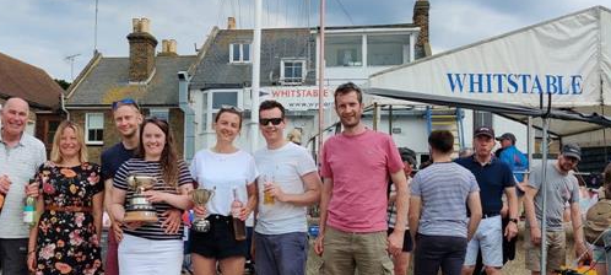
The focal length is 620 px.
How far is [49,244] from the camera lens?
13.3 feet

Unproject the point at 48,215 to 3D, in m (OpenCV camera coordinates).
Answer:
(-1.75, 0.53, 4.09)

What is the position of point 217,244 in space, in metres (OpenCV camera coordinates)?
(-0.58, 0.71, 4.03)

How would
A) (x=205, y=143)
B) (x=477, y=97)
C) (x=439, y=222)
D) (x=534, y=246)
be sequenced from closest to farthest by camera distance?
(x=439, y=222) → (x=534, y=246) → (x=477, y=97) → (x=205, y=143)

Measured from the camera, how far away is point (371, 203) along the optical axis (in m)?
4.04

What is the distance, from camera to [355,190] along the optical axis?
405 centimetres

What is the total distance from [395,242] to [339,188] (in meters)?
0.52

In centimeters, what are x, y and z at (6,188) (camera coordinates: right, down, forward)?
(-205, 35, 411)

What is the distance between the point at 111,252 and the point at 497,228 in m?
3.82

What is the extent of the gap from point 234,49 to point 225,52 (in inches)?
41.0

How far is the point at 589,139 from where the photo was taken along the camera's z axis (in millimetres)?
13875

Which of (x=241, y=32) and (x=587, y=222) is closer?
(x=587, y=222)

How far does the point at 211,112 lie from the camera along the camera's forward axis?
30891 millimetres

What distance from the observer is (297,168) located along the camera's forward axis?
4246 millimetres

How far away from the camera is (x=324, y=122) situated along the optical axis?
49.0 feet

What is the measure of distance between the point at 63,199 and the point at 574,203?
5004 millimetres

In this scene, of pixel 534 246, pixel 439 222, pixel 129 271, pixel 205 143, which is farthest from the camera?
pixel 205 143

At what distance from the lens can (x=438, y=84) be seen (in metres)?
8.74

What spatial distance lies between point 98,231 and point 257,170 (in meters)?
1.19

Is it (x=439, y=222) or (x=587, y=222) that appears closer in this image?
(x=439, y=222)

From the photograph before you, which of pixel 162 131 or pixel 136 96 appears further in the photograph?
pixel 136 96

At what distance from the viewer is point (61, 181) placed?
4.12 metres

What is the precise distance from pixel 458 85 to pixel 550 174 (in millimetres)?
2667
